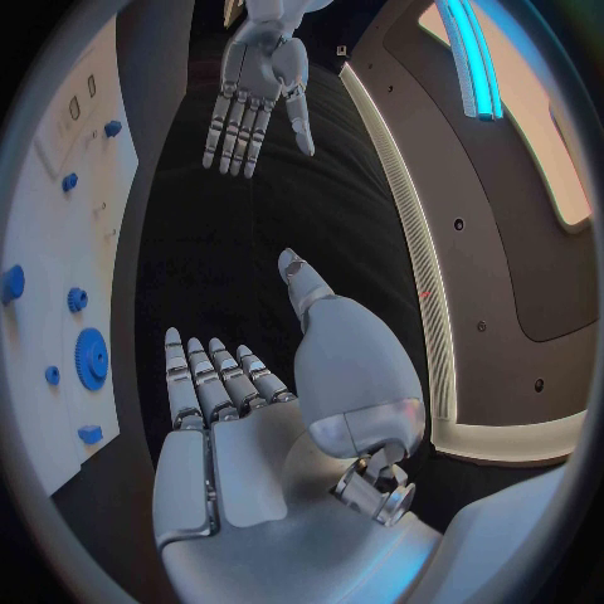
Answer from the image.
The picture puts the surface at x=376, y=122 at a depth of 128.2 cm.
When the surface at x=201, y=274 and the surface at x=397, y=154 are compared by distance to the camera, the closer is the surface at x=201, y=274.
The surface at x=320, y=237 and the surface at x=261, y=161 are 41.1 cm apart.
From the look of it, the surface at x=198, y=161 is 56.0 cm from the camera.
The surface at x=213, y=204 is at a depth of 55.8 cm.
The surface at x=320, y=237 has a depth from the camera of 71.8 cm.
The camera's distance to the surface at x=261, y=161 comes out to 69.3 cm.
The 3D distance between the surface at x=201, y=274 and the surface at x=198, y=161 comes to 43.3 cm.
